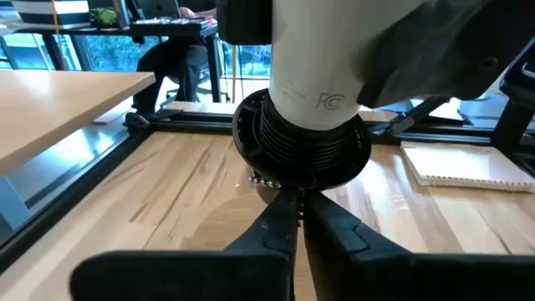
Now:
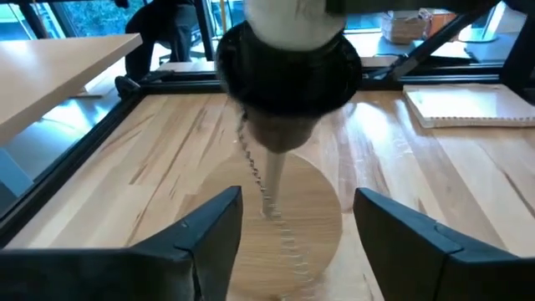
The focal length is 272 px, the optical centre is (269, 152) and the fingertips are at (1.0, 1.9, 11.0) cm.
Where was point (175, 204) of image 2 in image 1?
[174, 245]
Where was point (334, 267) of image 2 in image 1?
out of view
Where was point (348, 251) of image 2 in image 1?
out of view
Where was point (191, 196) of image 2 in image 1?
[188, 239]
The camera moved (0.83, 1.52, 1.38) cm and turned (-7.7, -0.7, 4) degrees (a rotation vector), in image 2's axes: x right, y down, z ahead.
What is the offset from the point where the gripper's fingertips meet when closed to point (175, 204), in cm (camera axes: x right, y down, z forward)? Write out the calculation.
Same point in image 1: (174, 245)
Lens distortion: small, but there's too little parallax to triangulate reliably
Estimated depth ≈ 33.9 cm
Right of the camera = (x - centre x) * depth / focal length = (175 - 269) * 33.9 / 272 = -11.7 cm
Down from the camera = (y - centre y) * depth / focal length = (204 - 152) * 33.9 / 272 = 6.5 cm
Offset = (right, down, depth) - fingertips = (-11.7, 6.5, 33.9) - (1.0, 1.9, 11.0) = (-12.7, 4.6, 22.9) cm
Between the fingers? no
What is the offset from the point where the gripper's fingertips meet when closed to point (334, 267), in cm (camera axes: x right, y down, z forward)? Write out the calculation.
Same point in image 1: out of view, so can't triangulate
Estimated depth ≈ 26.2 cm
Right of the camera = (x - centre x) * depth / focal length = (334 - 269) * 26.2 / 272 = 6.3 cm
Down from the camera = (y - centre y) * depth / focal length = (267 - 152) * 26.2 / 272 = 11.1 cm
Offset = (right, down, depth) - fingertips = (6.3, 11.1, 26.2) - (1.0, 1.9, 11.0) = (5.3, 9.2, 15.2) cm
Between the fingers? no
